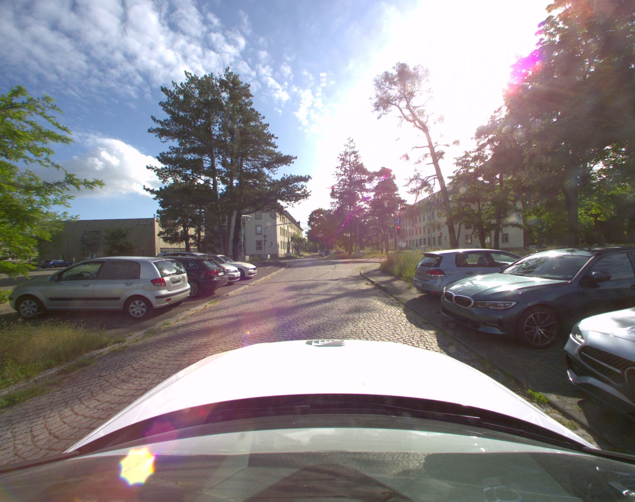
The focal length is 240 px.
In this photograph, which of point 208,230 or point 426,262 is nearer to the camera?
point 426,262

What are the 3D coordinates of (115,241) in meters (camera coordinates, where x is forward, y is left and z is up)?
(43.31, 37.72, 1.45)

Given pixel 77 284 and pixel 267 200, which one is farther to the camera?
pixel 267 200

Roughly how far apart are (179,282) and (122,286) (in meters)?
1.23

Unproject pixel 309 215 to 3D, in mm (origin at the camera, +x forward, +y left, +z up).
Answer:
(66356, 3380, 9272)

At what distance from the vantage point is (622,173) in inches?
609

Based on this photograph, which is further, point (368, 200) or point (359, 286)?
point (368, 200)

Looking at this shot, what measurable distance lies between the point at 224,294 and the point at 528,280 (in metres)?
8.98

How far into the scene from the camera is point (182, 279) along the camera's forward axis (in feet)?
22.0

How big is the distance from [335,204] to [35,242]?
47.1m

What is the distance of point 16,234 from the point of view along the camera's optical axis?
620 centimetres

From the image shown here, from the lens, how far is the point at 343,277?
13298 millimetres

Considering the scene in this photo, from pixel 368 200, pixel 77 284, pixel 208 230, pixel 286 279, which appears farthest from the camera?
pixel 208 230

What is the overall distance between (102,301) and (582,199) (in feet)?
92.7

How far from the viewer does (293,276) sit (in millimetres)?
14470

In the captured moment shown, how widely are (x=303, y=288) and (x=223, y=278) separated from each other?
3.09 meters

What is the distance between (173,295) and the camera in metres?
6.20

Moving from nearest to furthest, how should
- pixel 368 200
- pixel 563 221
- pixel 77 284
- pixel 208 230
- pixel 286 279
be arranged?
pixel 77 284, pixel 286 279, pixel 563 221, pixel 368 200, pixel 208 230

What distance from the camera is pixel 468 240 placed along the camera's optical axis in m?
57.4

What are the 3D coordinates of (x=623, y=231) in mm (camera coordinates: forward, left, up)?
(68501, -86899, 5177)

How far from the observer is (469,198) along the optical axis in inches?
1124

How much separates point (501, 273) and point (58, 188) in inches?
485

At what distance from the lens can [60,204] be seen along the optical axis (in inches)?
338
